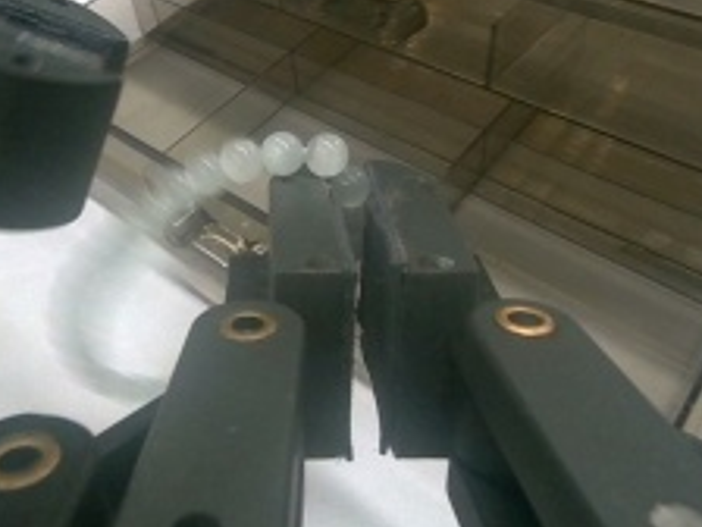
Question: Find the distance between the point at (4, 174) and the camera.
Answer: 7.8 cm

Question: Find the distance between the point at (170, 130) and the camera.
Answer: 22.7 cm

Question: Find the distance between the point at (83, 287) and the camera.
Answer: 18.6 cm

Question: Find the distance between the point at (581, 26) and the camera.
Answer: 14.9 cm

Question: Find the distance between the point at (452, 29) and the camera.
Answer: 17.0 cm

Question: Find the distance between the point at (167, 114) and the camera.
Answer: 23.2 cm

